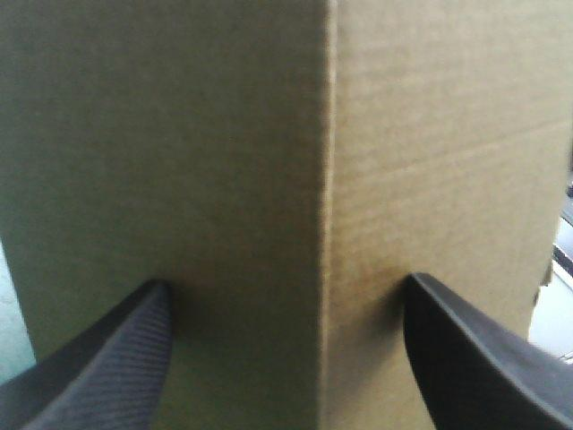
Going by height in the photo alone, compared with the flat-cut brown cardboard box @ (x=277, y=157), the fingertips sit lower.
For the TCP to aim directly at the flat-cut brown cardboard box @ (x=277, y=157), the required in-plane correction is 0.1 inches left and 1.8 inches up.
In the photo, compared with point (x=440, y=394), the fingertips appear higher.
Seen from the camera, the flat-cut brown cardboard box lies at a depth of 3.7 inches.
